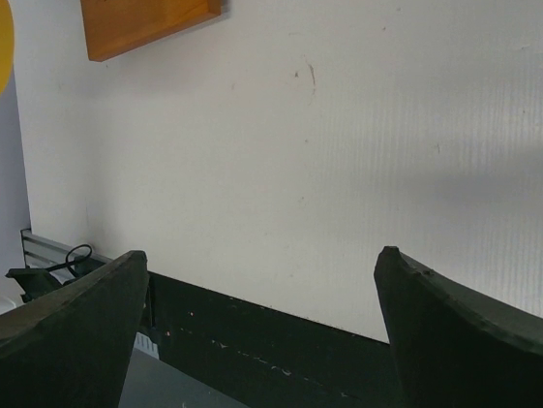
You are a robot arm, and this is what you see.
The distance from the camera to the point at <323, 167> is 0.38 m.
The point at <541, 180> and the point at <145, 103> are 0.43 m apart.
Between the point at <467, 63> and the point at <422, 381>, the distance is 0.26 m.
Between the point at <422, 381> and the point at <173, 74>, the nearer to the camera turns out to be the point at <422, 381>.
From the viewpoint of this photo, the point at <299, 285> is 0.41 m away.
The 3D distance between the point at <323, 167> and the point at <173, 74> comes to 0.22 m.
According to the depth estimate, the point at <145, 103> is 0.52 m from the camera.
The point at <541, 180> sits 0.28 m from the camera.
